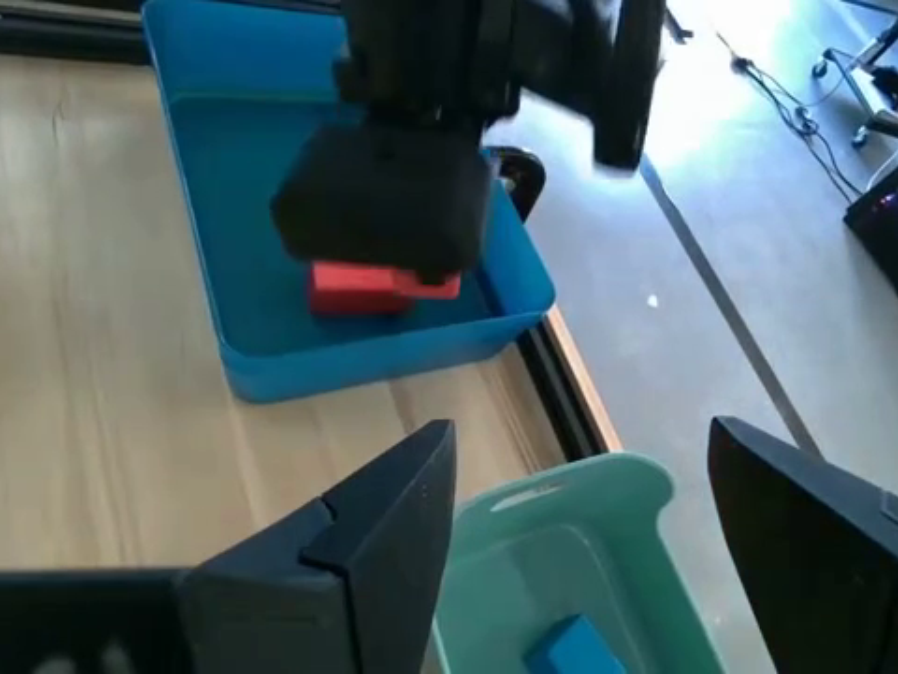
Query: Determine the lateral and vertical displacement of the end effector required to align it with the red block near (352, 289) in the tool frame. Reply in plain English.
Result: It's 116 millimeters to the left and 41 millimeters down in the gripper's frame.
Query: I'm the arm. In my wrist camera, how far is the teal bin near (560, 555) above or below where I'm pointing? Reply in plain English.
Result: Move 188 millimeters down.
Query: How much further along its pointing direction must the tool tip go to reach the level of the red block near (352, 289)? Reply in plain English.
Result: 245 millimeters or so.
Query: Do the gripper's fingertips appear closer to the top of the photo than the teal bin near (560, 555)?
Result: Yes.
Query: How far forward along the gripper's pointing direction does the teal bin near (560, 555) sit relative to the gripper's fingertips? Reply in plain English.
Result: 193 millimeters or so.
